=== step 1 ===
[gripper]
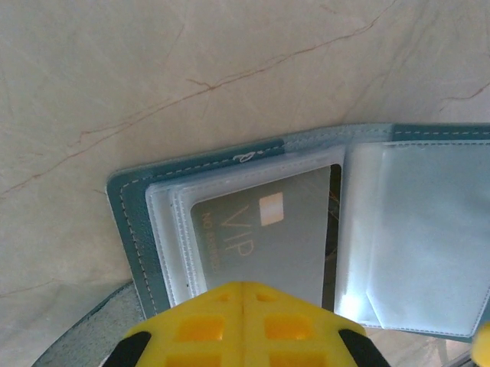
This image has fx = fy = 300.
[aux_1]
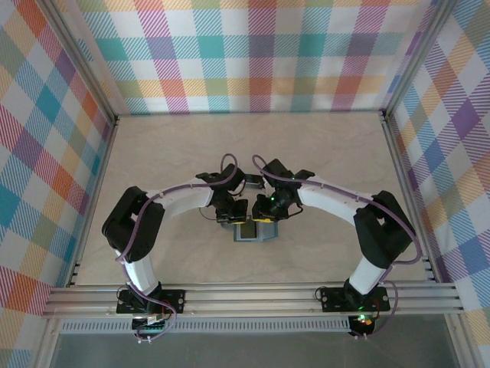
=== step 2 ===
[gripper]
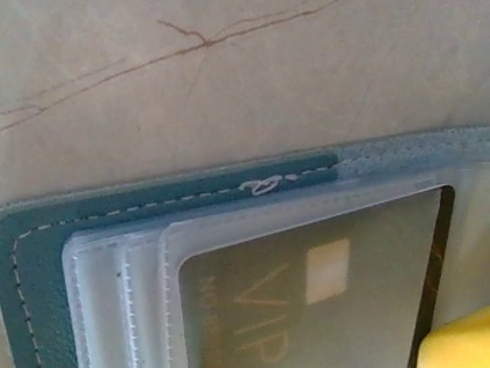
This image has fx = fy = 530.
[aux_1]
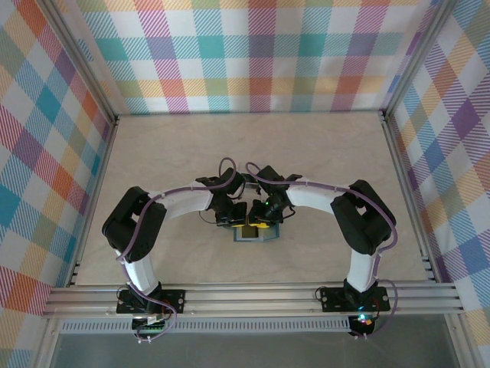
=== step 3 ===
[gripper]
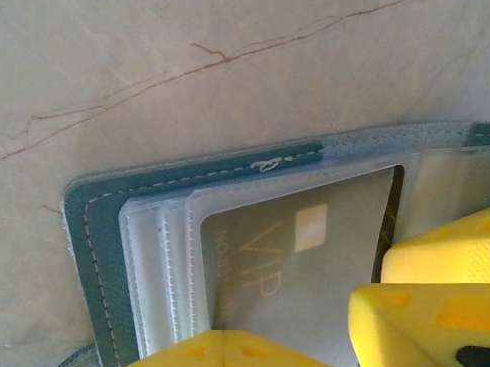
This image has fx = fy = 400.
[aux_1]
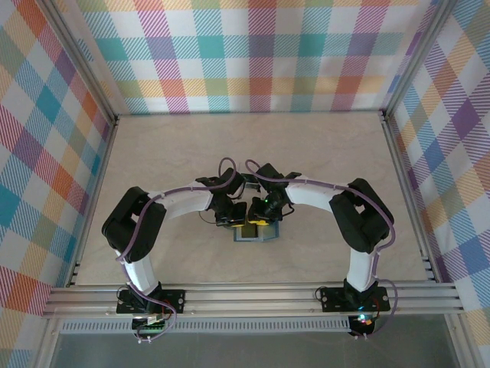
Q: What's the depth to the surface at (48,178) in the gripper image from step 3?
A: 72 millimeters
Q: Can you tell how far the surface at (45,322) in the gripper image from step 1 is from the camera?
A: 98 millimeters
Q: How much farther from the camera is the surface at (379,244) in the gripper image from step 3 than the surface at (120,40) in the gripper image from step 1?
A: 32 millimeters
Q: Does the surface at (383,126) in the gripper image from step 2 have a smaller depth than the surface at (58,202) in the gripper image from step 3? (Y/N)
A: N
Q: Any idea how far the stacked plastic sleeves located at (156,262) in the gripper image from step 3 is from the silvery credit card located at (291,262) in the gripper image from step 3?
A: 33 millimeters
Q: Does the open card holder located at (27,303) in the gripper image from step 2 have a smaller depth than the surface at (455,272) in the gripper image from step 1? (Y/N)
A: Y
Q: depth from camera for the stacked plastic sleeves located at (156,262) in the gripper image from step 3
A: 80 millimeters
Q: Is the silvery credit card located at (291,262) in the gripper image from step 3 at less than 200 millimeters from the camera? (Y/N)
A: Y
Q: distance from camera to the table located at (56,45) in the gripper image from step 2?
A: 70 millimeters
